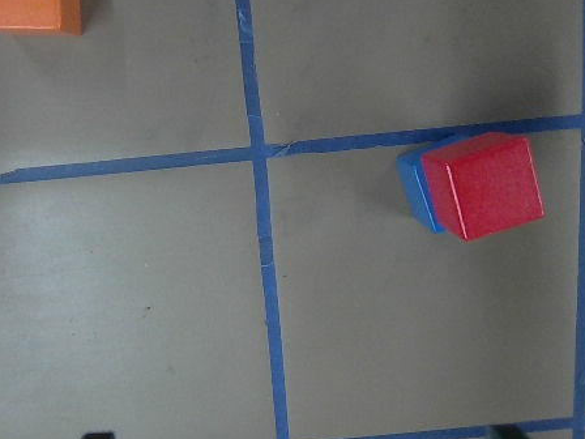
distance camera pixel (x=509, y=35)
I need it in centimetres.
43.2 cm.
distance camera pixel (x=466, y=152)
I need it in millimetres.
357 mm.
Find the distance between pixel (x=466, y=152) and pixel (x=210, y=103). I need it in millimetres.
179 mm.
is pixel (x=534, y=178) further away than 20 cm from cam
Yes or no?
Yes.
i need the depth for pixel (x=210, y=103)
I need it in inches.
16.8 in.
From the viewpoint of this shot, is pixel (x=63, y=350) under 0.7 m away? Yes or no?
Yes.
